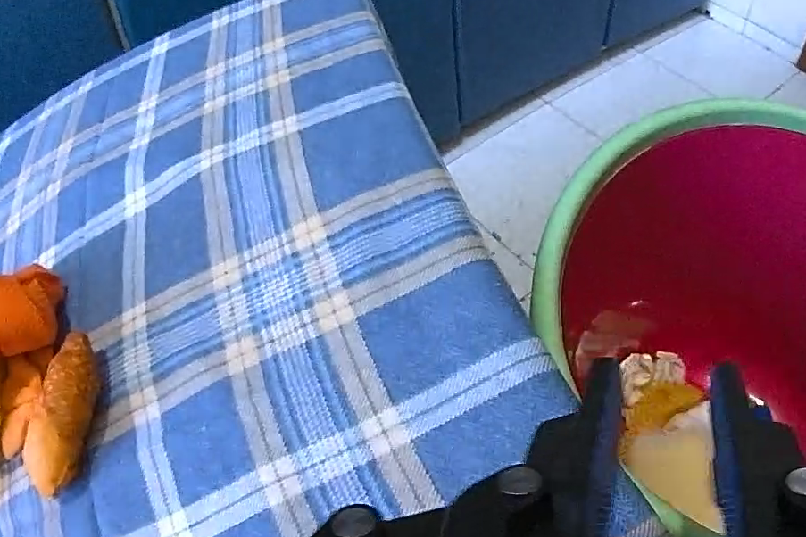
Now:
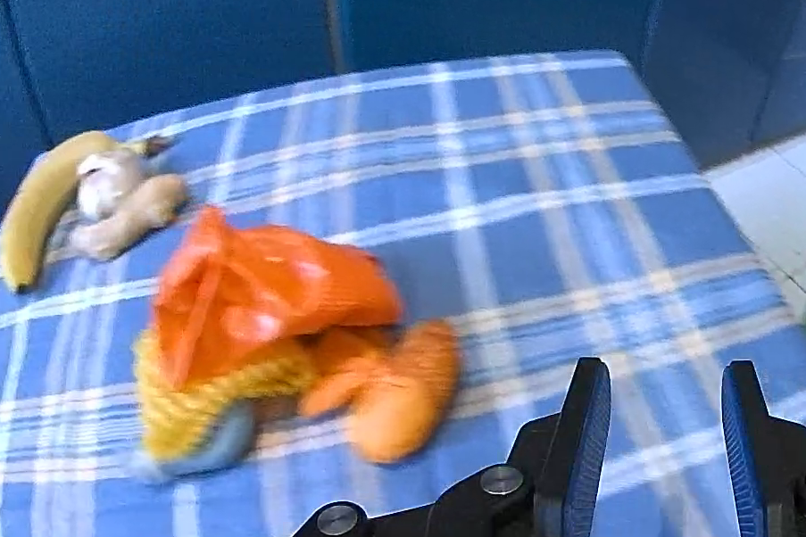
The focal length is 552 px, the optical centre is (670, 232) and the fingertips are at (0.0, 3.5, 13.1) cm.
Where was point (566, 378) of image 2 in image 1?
[190, 380]
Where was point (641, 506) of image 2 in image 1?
out of view
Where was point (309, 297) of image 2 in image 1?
out of view
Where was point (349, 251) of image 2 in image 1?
[9, 275]
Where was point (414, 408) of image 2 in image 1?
[50, 441]
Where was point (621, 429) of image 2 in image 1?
[240, 440]
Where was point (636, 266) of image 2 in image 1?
[284, 218]
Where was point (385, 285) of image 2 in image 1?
[34, 306]
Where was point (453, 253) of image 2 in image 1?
[121, 246]
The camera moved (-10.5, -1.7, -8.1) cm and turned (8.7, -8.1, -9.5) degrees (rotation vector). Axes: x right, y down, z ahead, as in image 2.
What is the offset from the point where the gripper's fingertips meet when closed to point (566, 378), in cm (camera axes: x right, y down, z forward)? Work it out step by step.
In image 1: (190, 380)
Lens distortion: too large to triangulate
Depth ≈ 22.4 cm
Right of the camera ≈ -4.4 cm
Down from the camera ≈ 6.2 cm
Offset = (right, down, depth) - fingertips = (-4.4, 6.2, 22.4) - (0.0, 3.5, 13.1) = (-4.4, 2.7, 9.3) cm
Between the fingers? no
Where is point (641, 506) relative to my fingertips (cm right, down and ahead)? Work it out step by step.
In image 1: out of view, so can't triangulate
Depth ≈ 19.1 cm
Right of the camera ≈ -1.1 cm
Down from the camera ≈ 10.4 cm
Offset = (right, down, depth) - fingertips = (-1.1, 10.4, 19.1) - (0.0, 3.5, 13.1) = (-1.1, 6.9, 6.0) cm
Between the fingers? no
